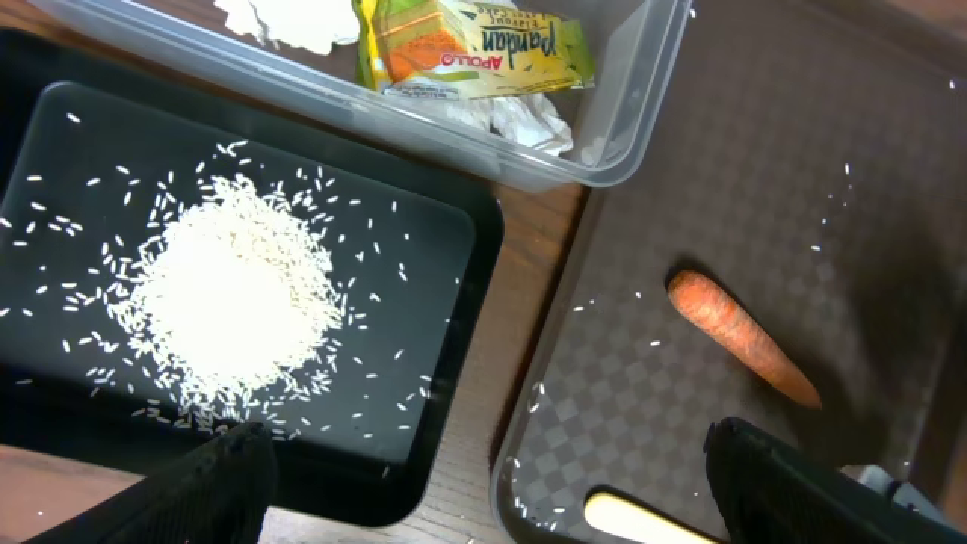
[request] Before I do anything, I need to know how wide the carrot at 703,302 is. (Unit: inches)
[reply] 1.0 in
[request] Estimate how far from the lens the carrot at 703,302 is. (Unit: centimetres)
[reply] 30.1 cm
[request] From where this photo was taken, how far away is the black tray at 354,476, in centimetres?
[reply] 28.5 cm
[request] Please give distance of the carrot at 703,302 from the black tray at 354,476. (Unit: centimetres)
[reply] 23.4 cm
